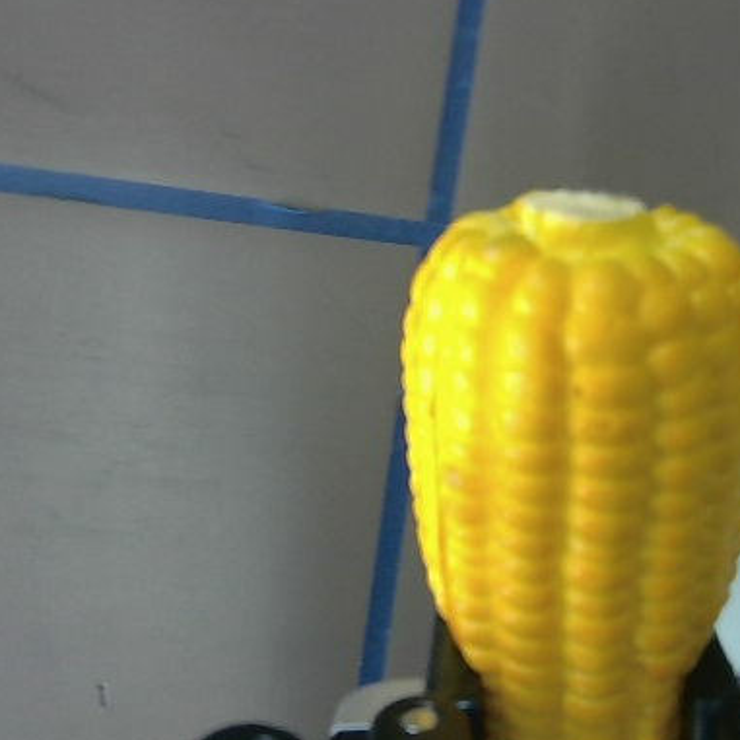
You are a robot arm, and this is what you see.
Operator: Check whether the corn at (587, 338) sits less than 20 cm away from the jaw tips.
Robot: yep
